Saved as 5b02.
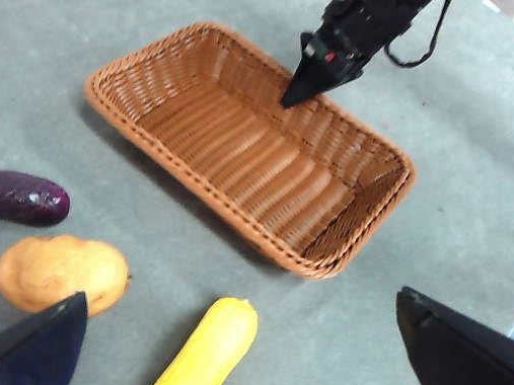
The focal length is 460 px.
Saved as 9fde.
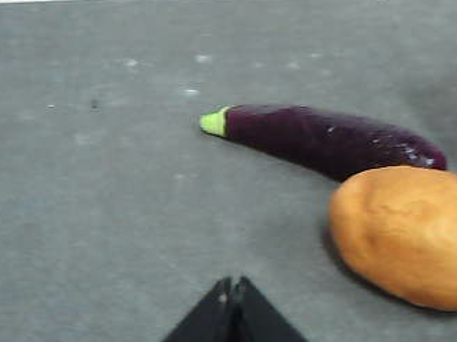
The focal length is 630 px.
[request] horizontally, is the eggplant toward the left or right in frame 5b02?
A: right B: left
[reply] B
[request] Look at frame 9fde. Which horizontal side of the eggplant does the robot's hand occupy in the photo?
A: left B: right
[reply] A
